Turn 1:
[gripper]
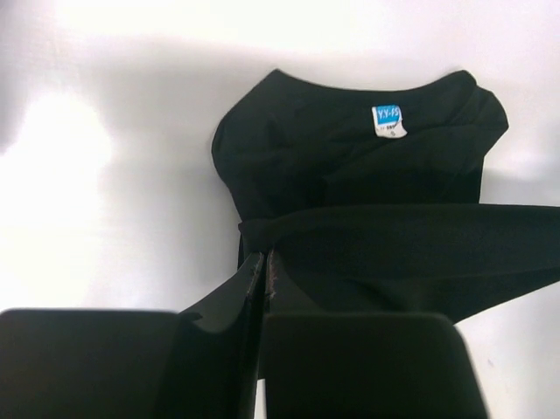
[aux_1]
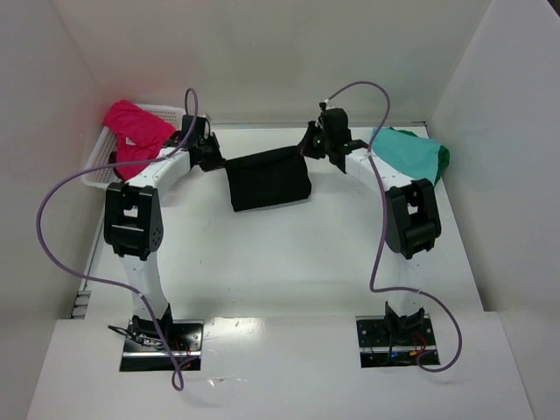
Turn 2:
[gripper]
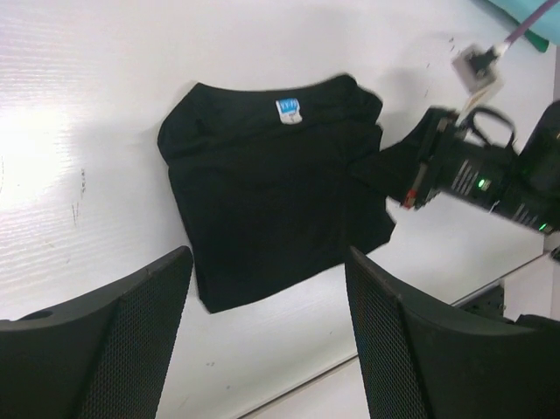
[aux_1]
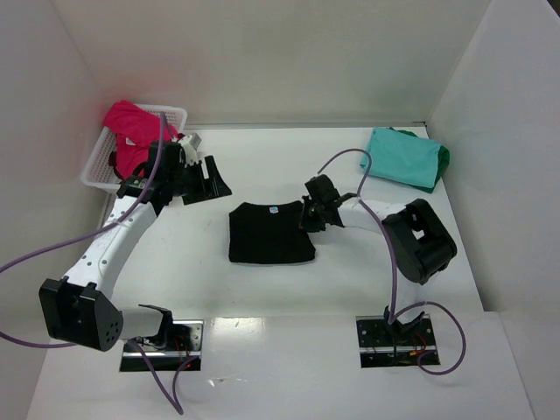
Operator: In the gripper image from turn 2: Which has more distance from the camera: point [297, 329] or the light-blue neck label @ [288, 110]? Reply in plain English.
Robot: Point [297, 329] is further away.
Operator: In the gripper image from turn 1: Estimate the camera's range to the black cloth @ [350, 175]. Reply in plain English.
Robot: I'd say 0.253 m.
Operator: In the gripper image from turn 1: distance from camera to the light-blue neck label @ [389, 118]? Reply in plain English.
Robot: Roughly 0.260 m.
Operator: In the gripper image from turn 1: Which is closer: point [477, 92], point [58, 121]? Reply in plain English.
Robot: Pretty sure it's point [58, 121].
